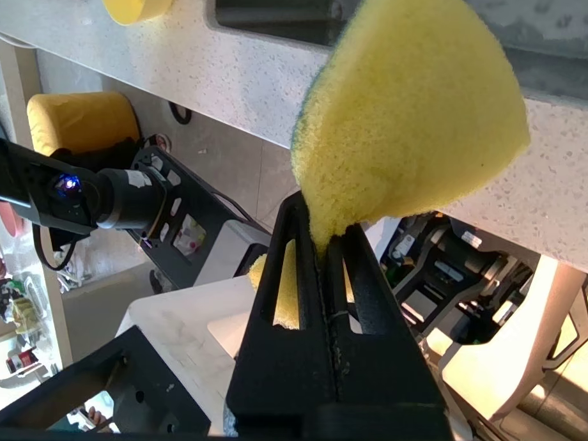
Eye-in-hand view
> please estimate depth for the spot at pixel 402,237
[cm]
111.1 cm.
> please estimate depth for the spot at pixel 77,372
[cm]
26.0 cm.
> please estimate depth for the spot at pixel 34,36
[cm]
79.0 cm.
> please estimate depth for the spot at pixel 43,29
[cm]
75.1 cm.
